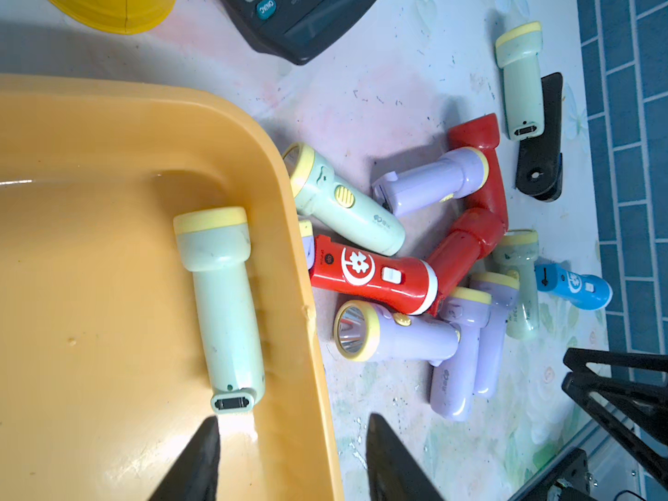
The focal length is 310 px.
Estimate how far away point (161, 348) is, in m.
0.20
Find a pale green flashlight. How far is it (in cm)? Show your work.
Pixel: (211, 231)
Endpoints: (208, 210), (241, 411)
Size in pixels = √((241 - 208)² + (411 - 210)²) = 204 px
Physical size ≈ 11.7 cm
Distance from the camera = focal length × physical size / size in pixels = 310 × 11.7 / 204 = 17.8 cm
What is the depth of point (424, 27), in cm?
33.9
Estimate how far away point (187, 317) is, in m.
0.21
